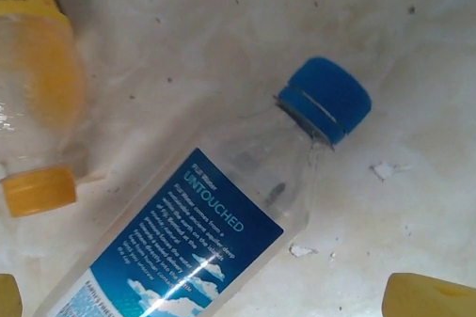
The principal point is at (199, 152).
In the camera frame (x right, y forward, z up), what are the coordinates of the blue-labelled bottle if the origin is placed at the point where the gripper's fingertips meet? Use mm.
(3, 29, 13)

